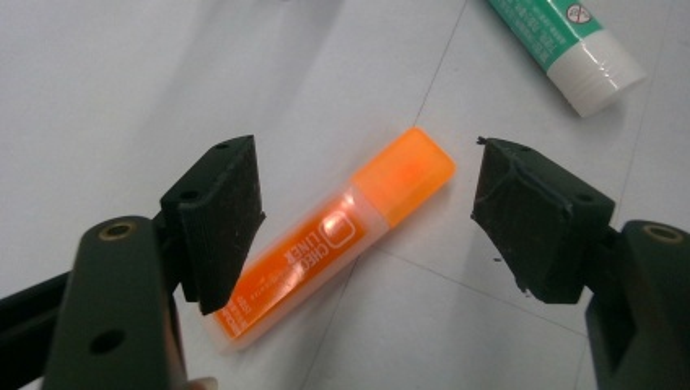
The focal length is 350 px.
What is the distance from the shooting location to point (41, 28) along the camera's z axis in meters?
0.198

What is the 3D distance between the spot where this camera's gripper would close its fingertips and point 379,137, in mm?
60

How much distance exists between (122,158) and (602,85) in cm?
21.4

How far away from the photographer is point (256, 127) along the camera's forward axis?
169 millimetres

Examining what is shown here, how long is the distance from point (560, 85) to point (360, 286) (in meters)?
0.122

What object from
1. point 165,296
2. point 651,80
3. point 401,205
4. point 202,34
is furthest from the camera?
point 202,34

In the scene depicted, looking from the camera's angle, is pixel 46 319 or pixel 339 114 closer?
pixel 46 319

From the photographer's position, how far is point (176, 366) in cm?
5.1

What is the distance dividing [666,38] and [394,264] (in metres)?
0.166

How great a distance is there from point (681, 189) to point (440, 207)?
3.88 inches

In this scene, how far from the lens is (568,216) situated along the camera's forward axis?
0.074 meters

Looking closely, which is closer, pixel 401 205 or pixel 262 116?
pixel 401 205

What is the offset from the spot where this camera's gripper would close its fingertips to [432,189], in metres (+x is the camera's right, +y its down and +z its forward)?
(0.030, 0.002, 0.032)

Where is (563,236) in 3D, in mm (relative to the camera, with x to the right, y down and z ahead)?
(47, 9, 75)

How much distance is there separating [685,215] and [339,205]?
0.461 ft

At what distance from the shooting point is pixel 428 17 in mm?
178

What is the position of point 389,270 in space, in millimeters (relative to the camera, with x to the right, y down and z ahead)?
(19, 31, 147)

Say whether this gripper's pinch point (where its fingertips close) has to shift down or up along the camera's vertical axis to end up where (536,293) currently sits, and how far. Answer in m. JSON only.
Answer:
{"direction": "down", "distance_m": 0.028}

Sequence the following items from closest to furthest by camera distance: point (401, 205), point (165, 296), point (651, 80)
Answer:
point (165, 296) < point (401, 205) < point (651, 80)

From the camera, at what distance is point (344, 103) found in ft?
0.554

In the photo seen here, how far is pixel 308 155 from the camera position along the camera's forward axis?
0.536 ft

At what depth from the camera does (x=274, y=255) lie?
13.6 centimetres

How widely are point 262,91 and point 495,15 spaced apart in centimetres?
12.2

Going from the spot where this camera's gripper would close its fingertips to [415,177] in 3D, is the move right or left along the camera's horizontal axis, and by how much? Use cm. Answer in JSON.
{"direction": "right", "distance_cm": 2.3}

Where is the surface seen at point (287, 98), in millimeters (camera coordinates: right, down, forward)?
(-28, -47, 172)

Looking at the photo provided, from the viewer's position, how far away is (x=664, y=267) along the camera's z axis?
0.204 ft
